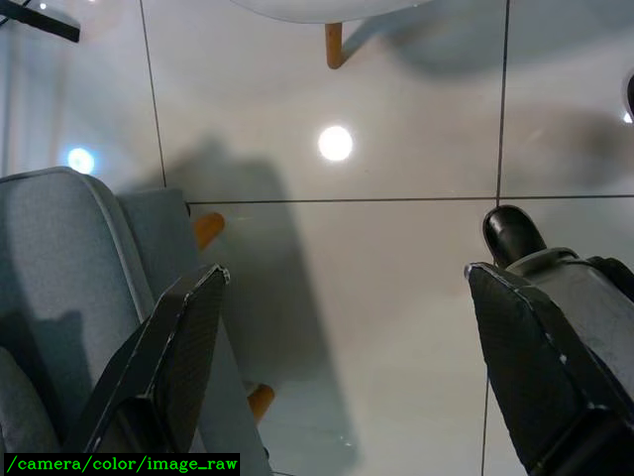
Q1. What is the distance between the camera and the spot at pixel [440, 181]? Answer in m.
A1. 0.629

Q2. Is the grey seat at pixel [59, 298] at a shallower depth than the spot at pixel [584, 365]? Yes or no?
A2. no

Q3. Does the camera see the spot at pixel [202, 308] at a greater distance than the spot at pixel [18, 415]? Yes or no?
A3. no

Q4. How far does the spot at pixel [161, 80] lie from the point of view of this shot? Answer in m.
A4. 0.762

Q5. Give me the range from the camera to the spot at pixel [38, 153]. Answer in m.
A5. 0.848

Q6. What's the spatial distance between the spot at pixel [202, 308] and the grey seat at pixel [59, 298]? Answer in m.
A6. 0.353

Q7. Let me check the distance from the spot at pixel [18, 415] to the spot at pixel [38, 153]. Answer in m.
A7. 0.703

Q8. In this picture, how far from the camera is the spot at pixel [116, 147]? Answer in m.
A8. 0.808

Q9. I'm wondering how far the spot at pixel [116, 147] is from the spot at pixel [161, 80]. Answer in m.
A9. 0.168

